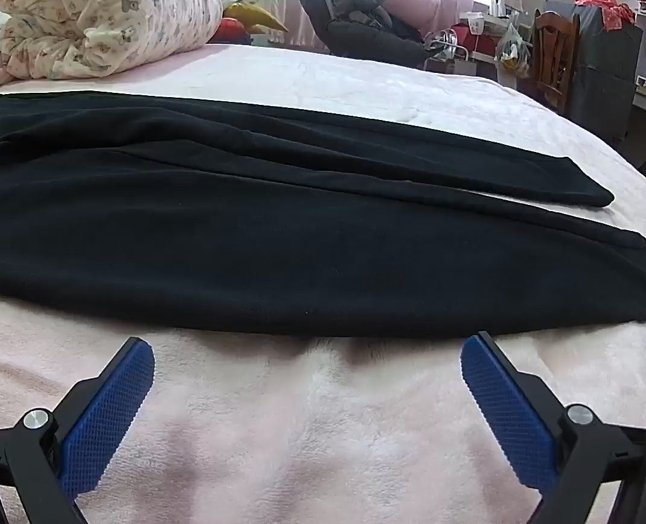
distance from pixel (x=331, y=97) to pixel (x=366, y=230), in cm? Format: JSON
=> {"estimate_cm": 45.0}
what is distance of pixel (x=527, y=326) to the camera
(Unit: cm) Format: JSON
=> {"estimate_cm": 18.0}
Looking at this photo, what's the depth of the point at (x=554, y=55), in cm? Format: JSON
=> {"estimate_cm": 142.6}
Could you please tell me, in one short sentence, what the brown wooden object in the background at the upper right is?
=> It is a wooden chair.
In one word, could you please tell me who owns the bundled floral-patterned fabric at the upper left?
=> Unknown
If you measured straight from pixel (x=74, y=139) to the point at (x=554, y=55) with a ruler, what would you get, in cm? Format: JSON
=> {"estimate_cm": 206.0}
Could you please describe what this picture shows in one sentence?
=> A pair of black pants lies on a bed with a pale pink, fuzzy cover, with two blue-padded gripper fingers in the foreground and assorted household items in the background.
